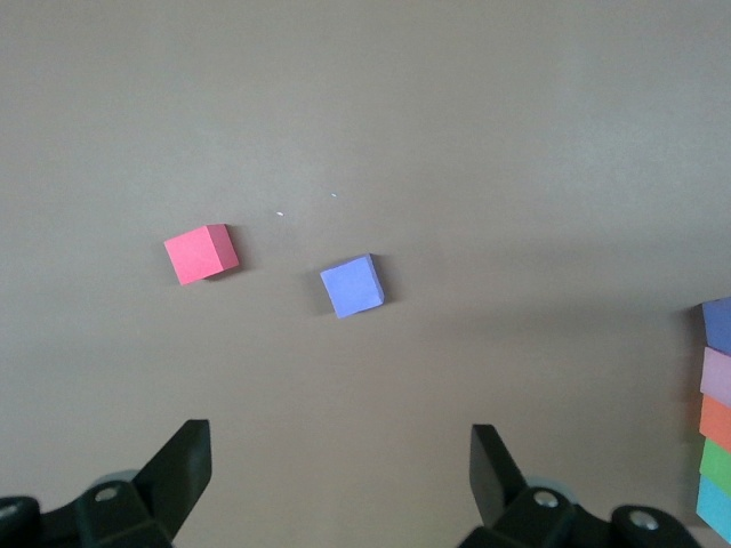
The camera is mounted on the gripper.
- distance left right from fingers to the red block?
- 7.8 inches left
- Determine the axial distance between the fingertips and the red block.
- around 15.4 inches
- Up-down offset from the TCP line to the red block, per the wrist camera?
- 2.4 inches up
